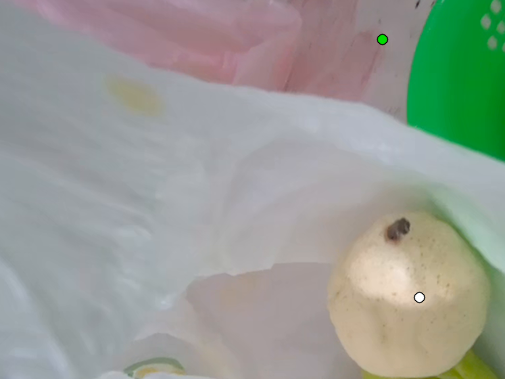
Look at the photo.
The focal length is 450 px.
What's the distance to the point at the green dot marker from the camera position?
32.0 centimetres
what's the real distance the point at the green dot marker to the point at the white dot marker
20.2 centimetres
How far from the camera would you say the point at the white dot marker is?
17.6 centimetres
